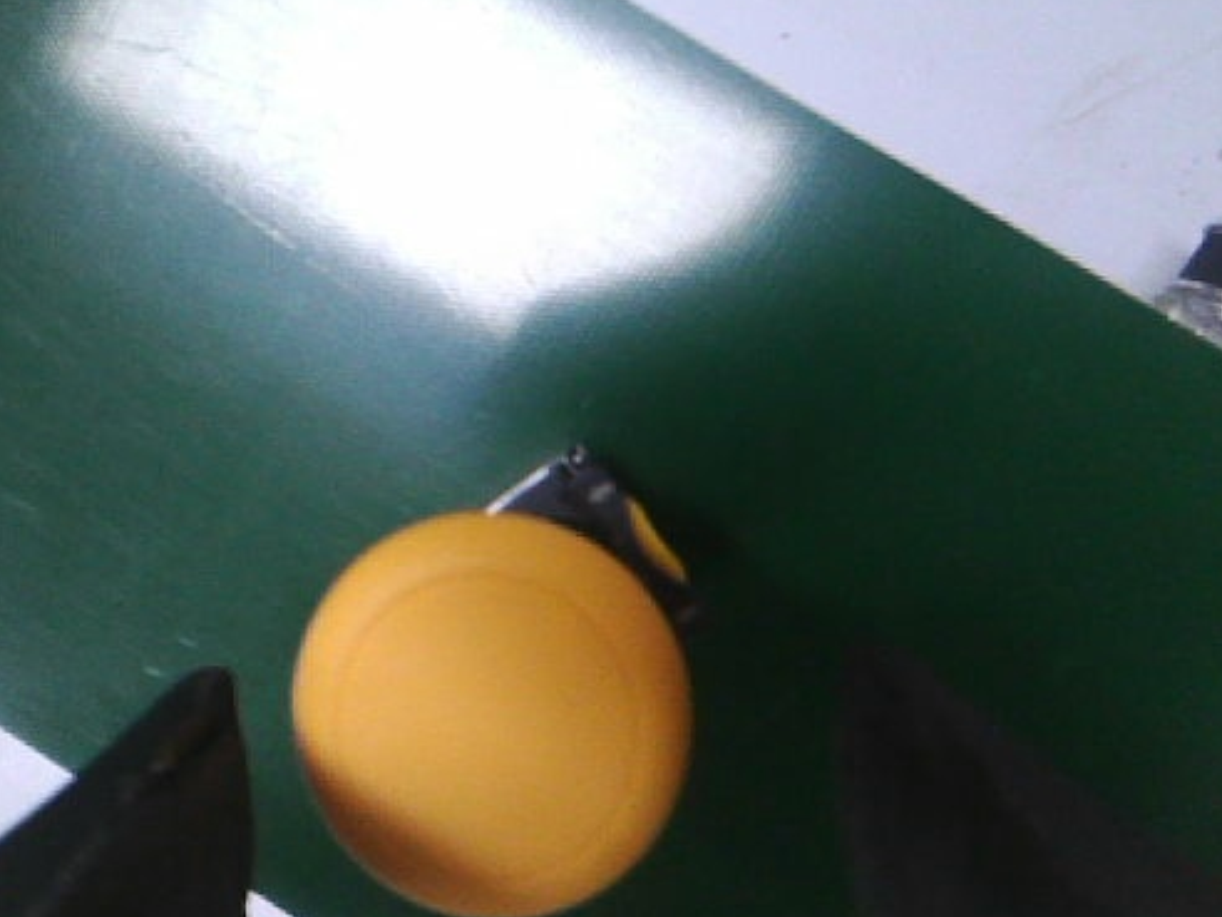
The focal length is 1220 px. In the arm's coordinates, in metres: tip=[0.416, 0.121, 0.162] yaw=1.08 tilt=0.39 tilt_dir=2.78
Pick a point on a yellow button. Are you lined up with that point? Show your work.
Yellow button: at (495, 694)
Spot straight below the gripper: (560, 749)
Offset right in the image ≈ -0.006 m
Offset up in the image ≈ 0.005 m
Image right, in the arm's axes = (cos(yaw), sin(yaw)) = (cos(1.08), sin(1.08)) = (0.471, 0.882)
Image up, in the arm's axes = (-sin(yaw), cos(yaw)) = (-0.882, 0.471)
Move = offset right * image right + offset up * image up = -0.006 * (0.471, 0.882) + 0.005 * (-0.882, 0.471) = (-0.007, -0.003) m
New position = tip + move = (0.416, 0.121) + (-0.007, -0.003) = (0.409, 0.118) m
Distance to move = sqrt((-0.007)^2 + (-0.003)^2) = 0.008 m
Lined up (within 0.02 m)? 0.008 < 0.02, so yes
